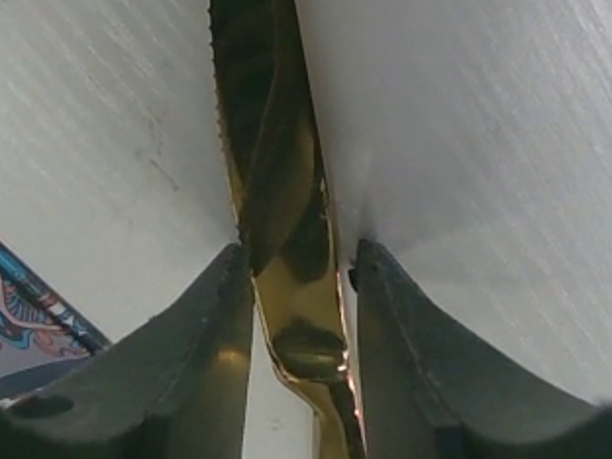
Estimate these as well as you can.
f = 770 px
Is the camera closer to the surface at (195, 20) than to the surface at (91, 140)? Format: JSON
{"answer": true}
Can you tell if the surface at (203, 132) is closer to the camera than the surface at (146, 259)? Format: JSON
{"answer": true}
how far apart the surface at (203, 132) and the surface at (146, 259)
[centimeters] Format: JSON
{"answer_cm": 3.8}
What depth would a depth sensor at the camera report for the surface at (18, 83)? [centimeters] Format: JSON
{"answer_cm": 13.6}
Depth estimate for the surface at (169, 71), please. [centimeters] Format: JSON
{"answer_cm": 12.9}
How far away from the viewer does the surface at (536, 279) sit? [centimeters] Format: JSON
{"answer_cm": 14.8}
In the actual world, the surface at (195, 20) is how far from the surface at (91, 140)? [centimeters] Format: JSON
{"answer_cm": 3.5}
